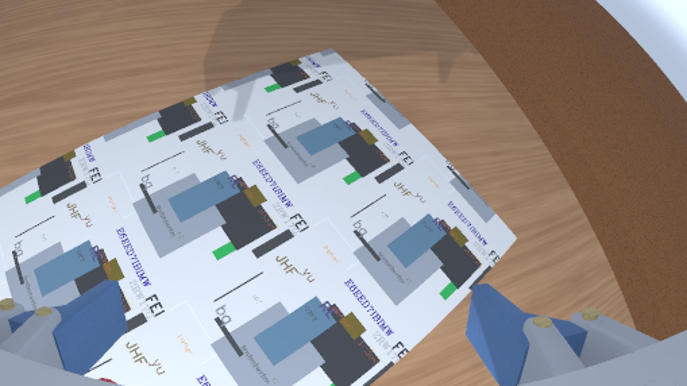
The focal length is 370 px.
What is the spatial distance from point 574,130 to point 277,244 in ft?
5.885

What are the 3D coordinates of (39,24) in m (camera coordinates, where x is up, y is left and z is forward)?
(0.159, 0.287, 0.237)

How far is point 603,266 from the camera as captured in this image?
0.800 feet

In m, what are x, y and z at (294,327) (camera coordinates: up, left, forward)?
(-0.067, 0.023, 0.172)

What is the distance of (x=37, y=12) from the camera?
245mm

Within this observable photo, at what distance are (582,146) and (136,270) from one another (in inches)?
71.56

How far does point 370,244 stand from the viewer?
20.7cm

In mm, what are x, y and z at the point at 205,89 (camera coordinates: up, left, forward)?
(73, 96, 238)

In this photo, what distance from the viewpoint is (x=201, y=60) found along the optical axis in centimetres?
25.3

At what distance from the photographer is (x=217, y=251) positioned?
182mm

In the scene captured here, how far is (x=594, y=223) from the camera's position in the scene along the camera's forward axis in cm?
123.0

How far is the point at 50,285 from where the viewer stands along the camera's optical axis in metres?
0.145

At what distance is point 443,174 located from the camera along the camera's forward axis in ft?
0.814

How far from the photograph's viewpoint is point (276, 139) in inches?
9.03

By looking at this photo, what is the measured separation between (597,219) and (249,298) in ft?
4.994

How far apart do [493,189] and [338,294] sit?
0.463 ft

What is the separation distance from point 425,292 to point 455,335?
3.1cm

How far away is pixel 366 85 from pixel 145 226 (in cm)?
19.0
